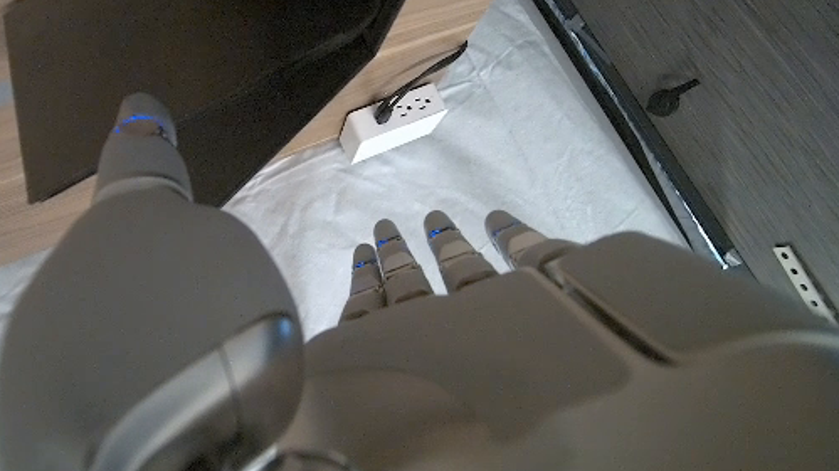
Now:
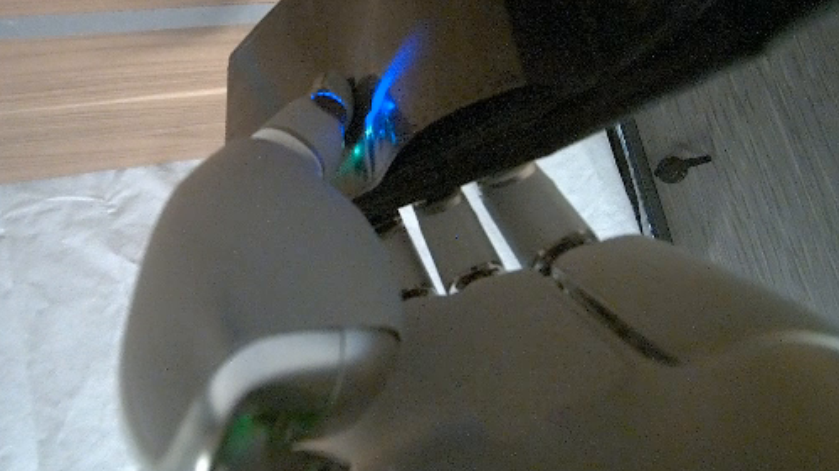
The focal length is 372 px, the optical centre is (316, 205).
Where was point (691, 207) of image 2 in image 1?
[694, 134]
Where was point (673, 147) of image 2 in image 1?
[658, 79]
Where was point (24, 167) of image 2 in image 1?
[18, 241]
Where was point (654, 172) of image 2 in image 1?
[646, 108]
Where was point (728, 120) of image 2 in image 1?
[704, 38]
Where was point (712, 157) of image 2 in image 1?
[698, 79]
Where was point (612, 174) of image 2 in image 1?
[585, 112]
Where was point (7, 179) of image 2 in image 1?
[6, 258]
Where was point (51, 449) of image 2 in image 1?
out of view
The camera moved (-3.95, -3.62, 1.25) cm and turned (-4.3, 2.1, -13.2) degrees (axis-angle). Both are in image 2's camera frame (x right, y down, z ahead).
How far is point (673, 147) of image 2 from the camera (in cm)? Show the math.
Same point in image 1: (658, 79)
Lens distortion: small, but non-square pixels can throw off triangulation
Depth by eye: about 134.4 cm
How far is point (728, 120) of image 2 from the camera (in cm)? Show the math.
Same point in image 1: (704, 38)
Lens distortion: small, but non-square pixels can throw off triangulation
Depth by eye: about 119.2 cm
